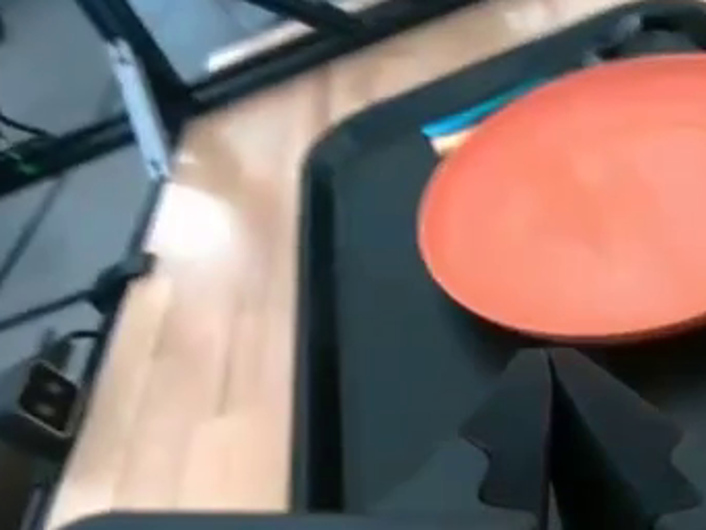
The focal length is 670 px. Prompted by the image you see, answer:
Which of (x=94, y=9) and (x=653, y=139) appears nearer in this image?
(x=653, y=139)

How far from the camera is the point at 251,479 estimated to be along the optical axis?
14.87 inches

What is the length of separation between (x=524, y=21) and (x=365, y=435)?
45.9 cm

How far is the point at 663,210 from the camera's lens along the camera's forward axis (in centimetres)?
37.1

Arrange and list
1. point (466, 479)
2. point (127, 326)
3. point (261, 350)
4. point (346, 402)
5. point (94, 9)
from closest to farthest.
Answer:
point (466, 479) < point (346, 402) < point (261, 350) < point (127, 326) < point (94, 9)

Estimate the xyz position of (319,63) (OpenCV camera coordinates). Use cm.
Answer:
(-3.4, -22.4, 76.0)

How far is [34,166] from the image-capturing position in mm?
843

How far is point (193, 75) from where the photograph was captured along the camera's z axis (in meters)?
0.846

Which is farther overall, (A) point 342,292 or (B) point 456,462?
(A) point 342,292

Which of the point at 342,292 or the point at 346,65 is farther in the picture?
the point at 346,65

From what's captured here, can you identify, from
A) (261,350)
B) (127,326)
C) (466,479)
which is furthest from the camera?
(127,326)

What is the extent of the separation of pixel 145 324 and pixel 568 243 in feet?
1.052

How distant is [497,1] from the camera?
27.65 inches

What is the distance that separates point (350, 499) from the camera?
1.117 feet

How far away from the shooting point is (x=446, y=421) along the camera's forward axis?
34.8 cm

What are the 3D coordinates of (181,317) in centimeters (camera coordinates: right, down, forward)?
(-12.2, 3.9, 52.2)

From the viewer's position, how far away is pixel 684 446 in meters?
0.066

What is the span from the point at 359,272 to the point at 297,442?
0.139 metres

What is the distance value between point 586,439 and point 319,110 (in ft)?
2.089

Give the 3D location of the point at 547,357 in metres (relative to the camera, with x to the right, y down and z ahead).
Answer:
(0.029, 0.014, 0.098)

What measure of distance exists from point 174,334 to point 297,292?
10.6 centimetres

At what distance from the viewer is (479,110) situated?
548 millimetres

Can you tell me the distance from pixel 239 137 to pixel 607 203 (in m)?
0.425
